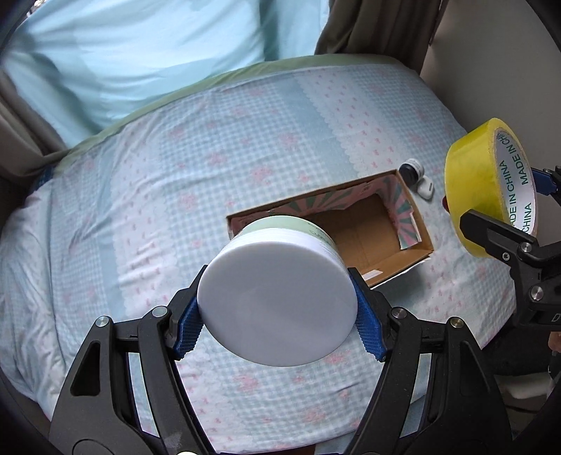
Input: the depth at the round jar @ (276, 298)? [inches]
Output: 3.1
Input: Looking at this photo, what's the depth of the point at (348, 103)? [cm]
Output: 52.3
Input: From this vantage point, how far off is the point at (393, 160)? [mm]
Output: 466
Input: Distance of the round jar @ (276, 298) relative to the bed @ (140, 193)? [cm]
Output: 51.6
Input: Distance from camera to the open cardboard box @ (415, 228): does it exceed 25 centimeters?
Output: Yes.
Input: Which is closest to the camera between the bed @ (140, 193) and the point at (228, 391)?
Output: point at (228, 391)
